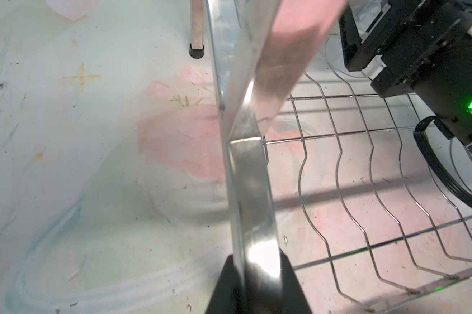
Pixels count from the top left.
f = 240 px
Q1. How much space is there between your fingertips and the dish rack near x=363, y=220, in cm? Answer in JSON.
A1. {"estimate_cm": 18.6}

